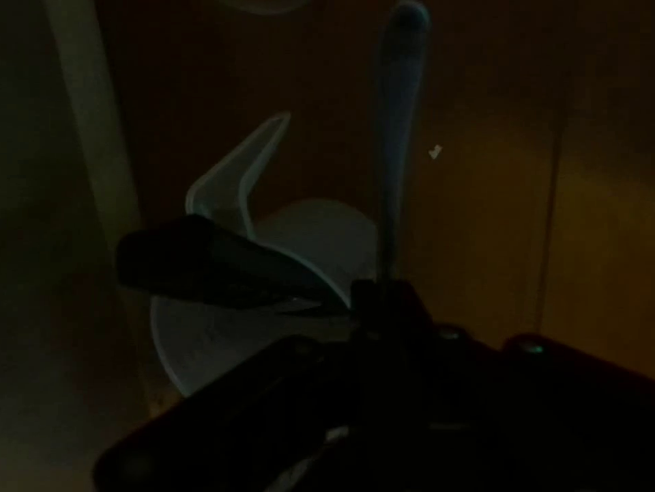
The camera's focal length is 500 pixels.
1. Given point (x=118, y=392) and the jug at (x=195, y=342), return the one farther from the camera.
point (x=118, y=392)
2. Given point (x=174, y=37) and point (x=525, y=122), return the one farther from the camera.
point (x=174, y=37)
3. Given point (x=184, y=134) and point (x=580, y=290), return the one farther from the camera.
point (x=184, y=134)
4. What's the range from the camera to point (x=171, y=306)?
28.4 cm
5. camera to point (x=22, y=117) distance pls
30.5 cm
6. How far is it from the jug at (x=195, y=342) over to point (x=184, y=134)?
15.9 cm
7. How much is the distance from point (x=118, y=392) to point (x=22, y=117)?
21.9 cm
